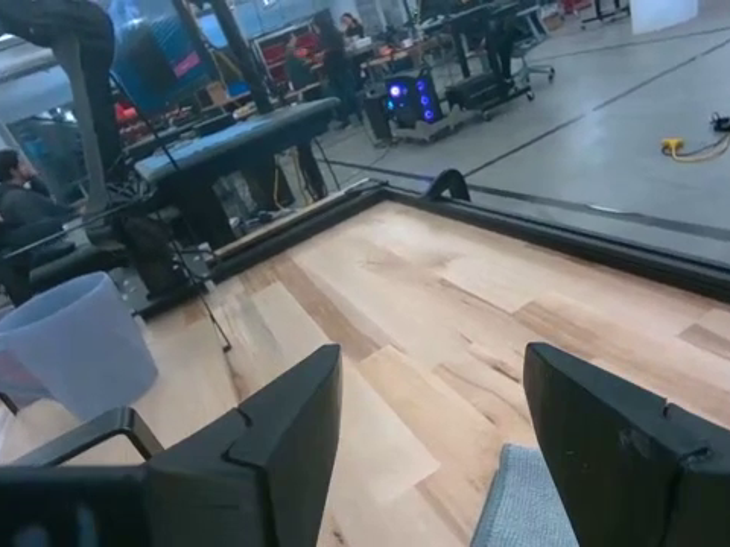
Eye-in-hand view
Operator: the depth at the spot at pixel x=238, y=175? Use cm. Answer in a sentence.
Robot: The camera is 112.3 centimeters from the spot at pixel x=238, y=175.
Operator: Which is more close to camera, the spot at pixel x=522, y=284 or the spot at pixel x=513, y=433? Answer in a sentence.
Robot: It's the spot at pixel x=513, y=433.
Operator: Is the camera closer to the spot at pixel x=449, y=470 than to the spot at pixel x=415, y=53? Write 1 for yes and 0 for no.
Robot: 1
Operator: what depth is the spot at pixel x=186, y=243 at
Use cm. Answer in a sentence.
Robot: It's roughly 106.9 centimeters from the lens.
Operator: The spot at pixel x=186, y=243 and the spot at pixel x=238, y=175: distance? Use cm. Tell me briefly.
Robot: ~19.2 centimeters
